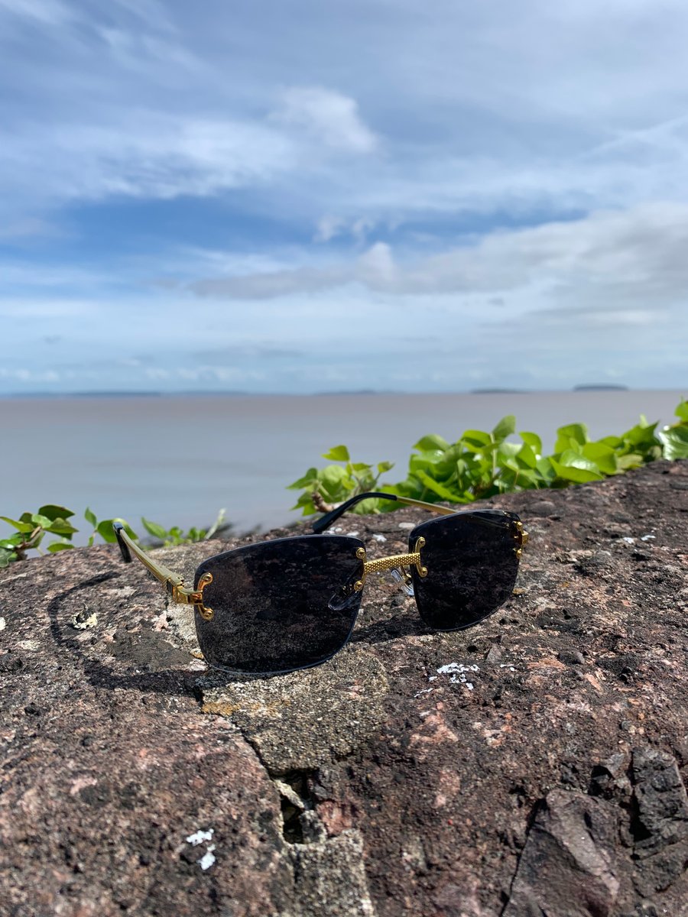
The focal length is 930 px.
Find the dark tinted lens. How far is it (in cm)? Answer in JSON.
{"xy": [280, 602], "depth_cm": 30.5}
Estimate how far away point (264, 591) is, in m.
0.302
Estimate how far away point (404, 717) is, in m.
0.254
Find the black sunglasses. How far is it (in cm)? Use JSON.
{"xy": [330, 581], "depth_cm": 31.0}
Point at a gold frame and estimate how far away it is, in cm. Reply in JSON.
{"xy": [361, 552], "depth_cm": 31.0}
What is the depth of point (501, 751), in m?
0.243
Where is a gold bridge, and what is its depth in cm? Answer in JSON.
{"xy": [391, 563], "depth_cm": 32.4}
